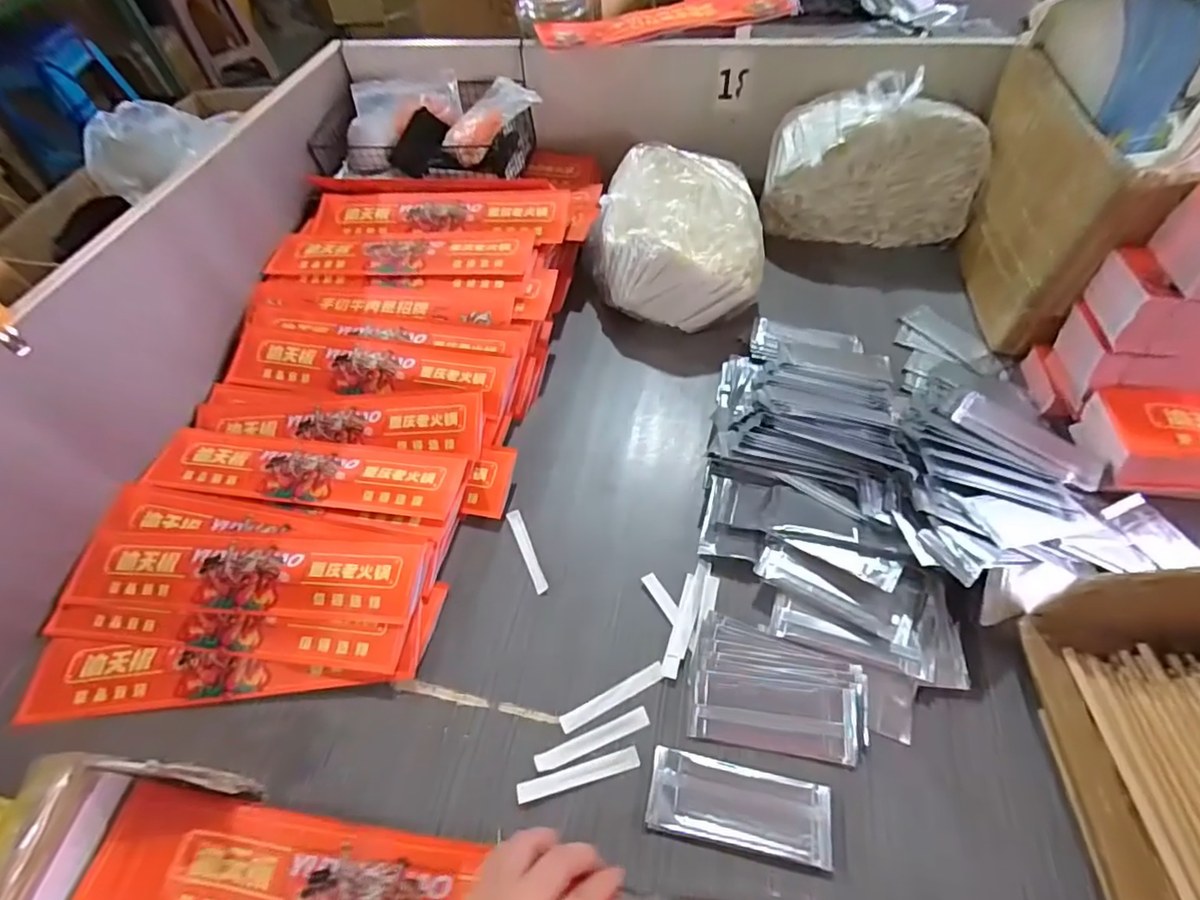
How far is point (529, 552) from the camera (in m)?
0.521
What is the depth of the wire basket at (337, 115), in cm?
75.7
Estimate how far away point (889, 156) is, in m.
0.670
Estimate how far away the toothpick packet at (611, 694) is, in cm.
44.6
